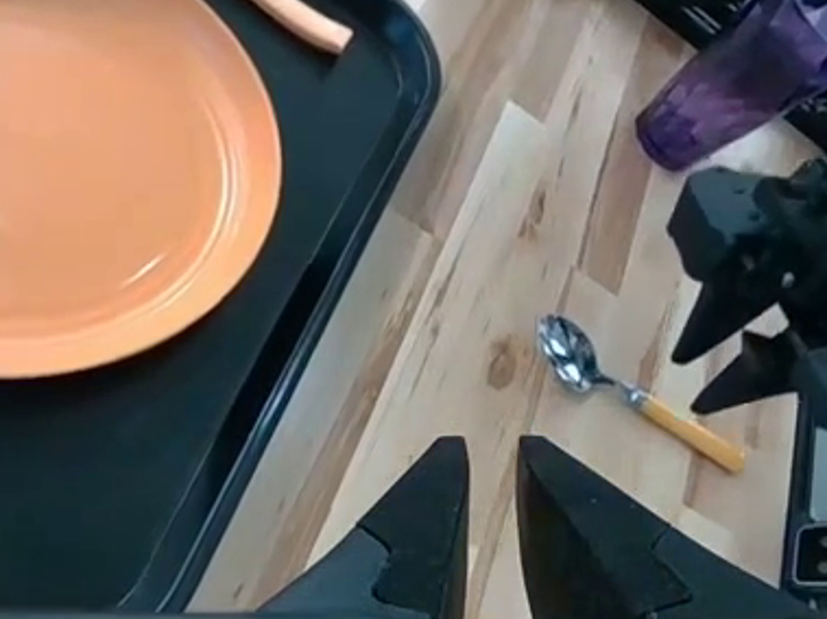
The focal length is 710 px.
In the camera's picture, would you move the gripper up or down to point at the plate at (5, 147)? Up.
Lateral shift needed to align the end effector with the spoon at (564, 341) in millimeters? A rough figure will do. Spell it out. Seventy-three millimetres to the right.
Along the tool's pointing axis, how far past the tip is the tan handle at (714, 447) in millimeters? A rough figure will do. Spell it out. Three hundred forty-five millimetres.
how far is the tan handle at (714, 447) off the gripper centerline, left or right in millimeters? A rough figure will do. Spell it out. One hundred eighty-five millimetres to the right.
